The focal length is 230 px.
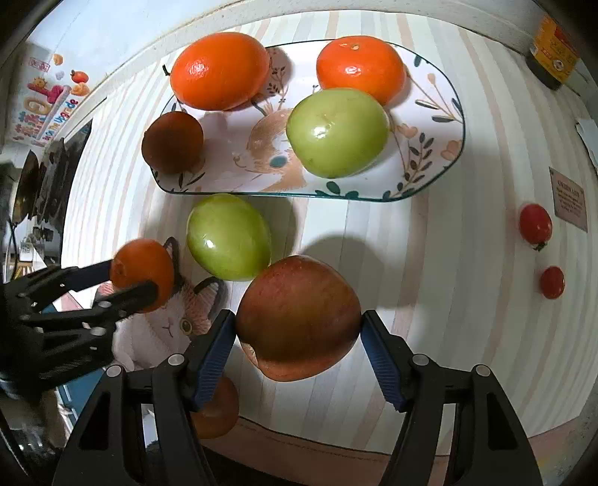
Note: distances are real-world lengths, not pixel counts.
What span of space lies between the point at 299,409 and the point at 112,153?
42.0 centimetres

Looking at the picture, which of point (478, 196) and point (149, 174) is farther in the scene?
point (149, 174)

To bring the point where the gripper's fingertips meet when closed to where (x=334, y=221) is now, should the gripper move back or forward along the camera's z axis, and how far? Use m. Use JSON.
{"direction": "forward", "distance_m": 0.025}

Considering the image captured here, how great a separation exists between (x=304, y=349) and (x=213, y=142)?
182mm

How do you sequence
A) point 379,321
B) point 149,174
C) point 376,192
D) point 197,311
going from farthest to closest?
point 149,174
point 197,311
point 376,192
point 379,321

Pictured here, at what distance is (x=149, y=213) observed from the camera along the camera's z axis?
0.208 m

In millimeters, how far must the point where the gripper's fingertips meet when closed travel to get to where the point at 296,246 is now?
52

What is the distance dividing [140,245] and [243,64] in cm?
15.4

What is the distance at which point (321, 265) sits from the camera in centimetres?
10.3

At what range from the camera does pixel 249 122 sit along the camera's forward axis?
0.171 metres

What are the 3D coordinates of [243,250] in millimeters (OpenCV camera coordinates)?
(-30, -2, 128)

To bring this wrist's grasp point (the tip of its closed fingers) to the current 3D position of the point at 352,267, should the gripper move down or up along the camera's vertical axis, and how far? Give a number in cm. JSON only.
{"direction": "up", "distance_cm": 2.8}

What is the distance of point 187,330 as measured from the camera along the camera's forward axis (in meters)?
0.185

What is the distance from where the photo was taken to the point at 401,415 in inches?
5.17

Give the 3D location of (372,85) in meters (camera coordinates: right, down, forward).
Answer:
(0.046, -0.103, 0.108)

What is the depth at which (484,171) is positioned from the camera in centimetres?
12.3

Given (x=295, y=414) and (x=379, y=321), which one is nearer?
(x=379, y=321)

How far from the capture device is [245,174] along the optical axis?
16.2 cm

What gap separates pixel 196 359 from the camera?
0.069m

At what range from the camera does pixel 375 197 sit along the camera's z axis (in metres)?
0.120

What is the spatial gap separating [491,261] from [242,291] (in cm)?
18.7

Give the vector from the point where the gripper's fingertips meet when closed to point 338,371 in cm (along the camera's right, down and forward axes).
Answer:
(2.8, 4.7, 1.8)

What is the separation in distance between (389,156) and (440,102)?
2.53 inches

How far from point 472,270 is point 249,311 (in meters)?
0.145

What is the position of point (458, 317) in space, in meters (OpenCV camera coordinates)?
(0.111, 0.043, 0.127)

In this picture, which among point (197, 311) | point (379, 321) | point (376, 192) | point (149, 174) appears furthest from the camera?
point (149, 174)
